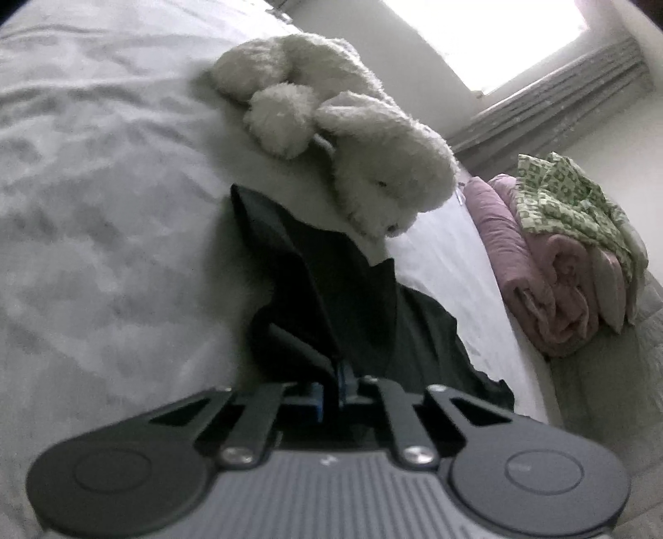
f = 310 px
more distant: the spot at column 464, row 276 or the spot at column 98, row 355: the spot at column 464, row 276
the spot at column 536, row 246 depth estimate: 738 mm
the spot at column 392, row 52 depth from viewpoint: 1526 mm
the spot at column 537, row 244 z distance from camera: 735 mm
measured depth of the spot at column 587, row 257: 679 mm
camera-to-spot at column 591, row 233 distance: 670 mm
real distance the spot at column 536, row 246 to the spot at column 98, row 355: 950 mm
